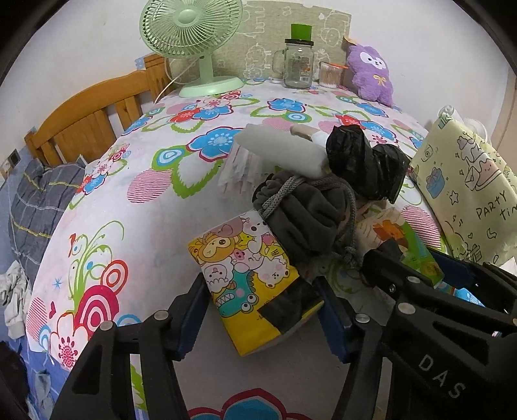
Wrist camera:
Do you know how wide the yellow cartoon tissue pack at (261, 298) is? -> Measured across, the yellow cartoon tissue pack at (261, 298) comes to 4.5 cm.
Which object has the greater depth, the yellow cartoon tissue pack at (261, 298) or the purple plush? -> Comparing how far the yellow cartoon tissue pack at (261, 298) and the purple plush are from the camera, the farther is the purple plush.
